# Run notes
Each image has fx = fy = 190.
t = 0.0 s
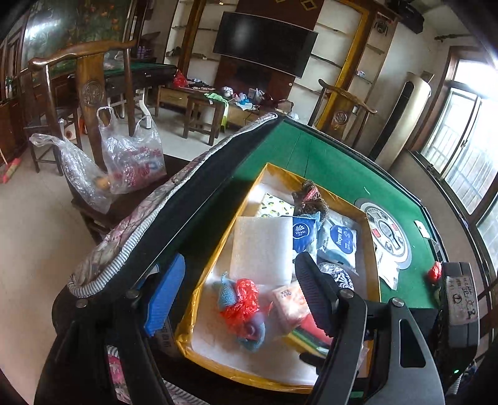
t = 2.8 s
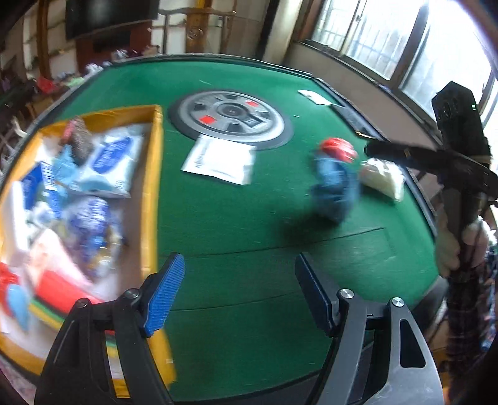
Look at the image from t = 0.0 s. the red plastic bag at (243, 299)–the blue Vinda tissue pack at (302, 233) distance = 11 cm.
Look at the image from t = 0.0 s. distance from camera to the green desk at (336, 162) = 54 cm.
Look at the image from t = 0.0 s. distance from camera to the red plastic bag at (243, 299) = 15 cm.
